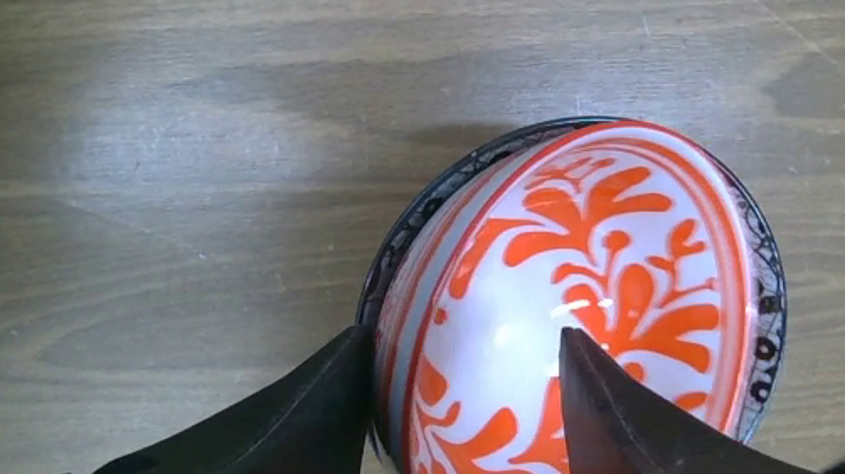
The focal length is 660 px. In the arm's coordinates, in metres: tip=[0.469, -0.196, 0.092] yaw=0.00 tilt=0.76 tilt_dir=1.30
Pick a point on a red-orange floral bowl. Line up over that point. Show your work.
Red-orange floral bowl: pixel (600, 226)
Spot straight below the gripper: (463, 340)
Offset right in the picture ≈ 0.035 m
Offset up in the picture ≈ 0.025 m
Picture right, in the arm's axes = (cos(yaw), sin(yaw)) = (cos(0.00), sin(0.00)) = (1.000, 0.000)
Picture up, in the arm's axes = (-sin(yaw), cos(yaw)) = (0.000, 1.000)
Move = offset right × picture right + offset up × picture up = 0.035 × (1.000, 0.000) + 0.025 × (0.000, 1.000) = (0.035, 0.025) m
New position = tip + move = (0.469, -0.196) + (0.035, 0.025) = (0.504, -0.171) m
Distance to move = √(0.035² + 0.025²) = 0.043 m
Lined up already (within 0.02 m)? 0.043 ≥ 0.02, so no
